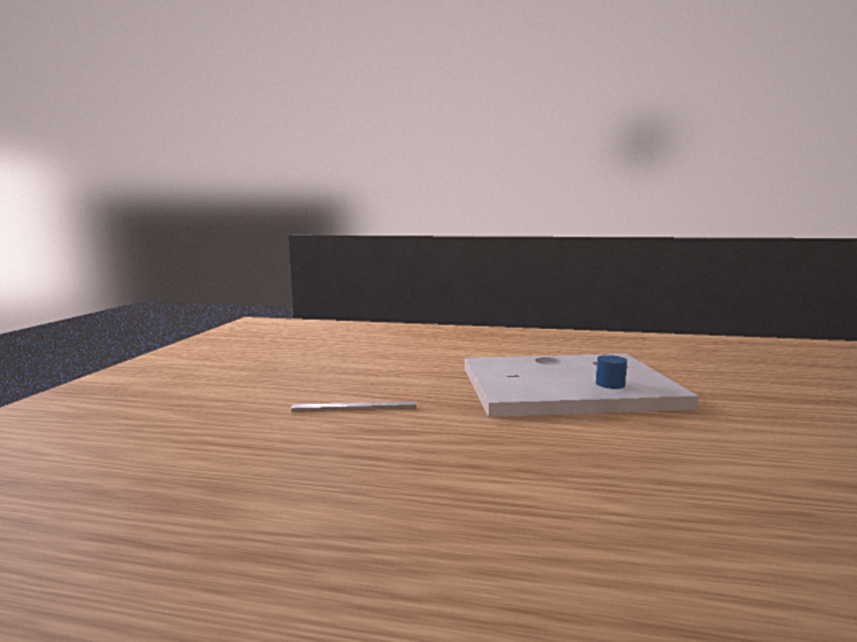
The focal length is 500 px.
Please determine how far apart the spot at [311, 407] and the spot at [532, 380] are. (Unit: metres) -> roughly 0.23 m
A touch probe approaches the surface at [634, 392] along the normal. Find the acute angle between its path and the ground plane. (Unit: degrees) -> roughly 88°
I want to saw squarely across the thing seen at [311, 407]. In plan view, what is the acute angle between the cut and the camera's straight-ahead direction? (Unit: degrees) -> roughly 3°
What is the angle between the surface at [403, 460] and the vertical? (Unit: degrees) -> roughly 90°
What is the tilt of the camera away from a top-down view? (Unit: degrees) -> roughly 78°
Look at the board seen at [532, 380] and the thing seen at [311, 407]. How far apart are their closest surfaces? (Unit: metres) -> roughly 0.07 m
